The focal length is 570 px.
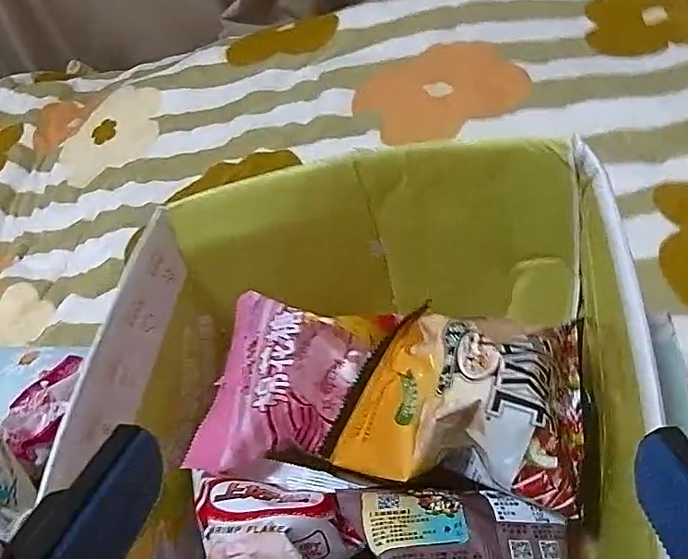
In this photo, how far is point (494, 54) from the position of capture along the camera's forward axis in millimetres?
873

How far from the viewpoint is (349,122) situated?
881 millimetres

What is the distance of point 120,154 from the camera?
1058mm

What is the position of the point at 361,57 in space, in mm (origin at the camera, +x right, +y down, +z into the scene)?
(28, -412, 995)

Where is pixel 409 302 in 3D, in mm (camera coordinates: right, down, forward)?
(42, 15, 365)

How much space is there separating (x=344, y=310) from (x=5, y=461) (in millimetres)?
237

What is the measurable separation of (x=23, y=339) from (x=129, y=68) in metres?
1.07

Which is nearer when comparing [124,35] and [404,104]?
[404,104]

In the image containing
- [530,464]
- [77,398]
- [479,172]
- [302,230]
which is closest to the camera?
[530,464]

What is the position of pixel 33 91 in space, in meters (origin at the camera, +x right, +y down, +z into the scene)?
(-0.889, -0.520, 1.362)

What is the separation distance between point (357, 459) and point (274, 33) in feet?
3.63

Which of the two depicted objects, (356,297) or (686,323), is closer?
(356,297)

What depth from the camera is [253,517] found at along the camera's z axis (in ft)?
0.79

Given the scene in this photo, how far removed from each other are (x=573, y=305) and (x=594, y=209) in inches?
3.45

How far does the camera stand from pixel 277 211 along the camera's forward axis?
1.081ft

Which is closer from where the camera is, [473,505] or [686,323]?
[473,505]

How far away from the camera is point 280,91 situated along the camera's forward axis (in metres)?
1.02

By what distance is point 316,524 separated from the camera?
231 millimetres

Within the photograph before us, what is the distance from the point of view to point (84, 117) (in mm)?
1253

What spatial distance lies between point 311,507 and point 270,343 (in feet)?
0.31

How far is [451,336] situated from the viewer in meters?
0.26

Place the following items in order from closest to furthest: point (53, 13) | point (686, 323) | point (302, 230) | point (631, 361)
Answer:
point (631, 361) < point (302, 230) < point (686, 323) < point (53, 13)

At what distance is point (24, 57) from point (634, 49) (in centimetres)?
164.5
